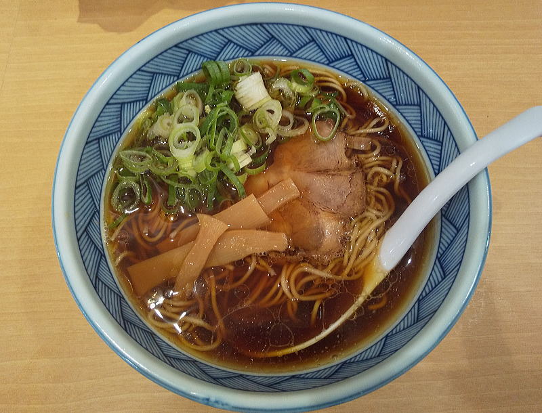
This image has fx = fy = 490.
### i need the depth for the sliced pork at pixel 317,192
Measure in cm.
Roughly 22.9 cm.

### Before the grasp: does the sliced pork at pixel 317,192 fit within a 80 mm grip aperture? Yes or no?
yes

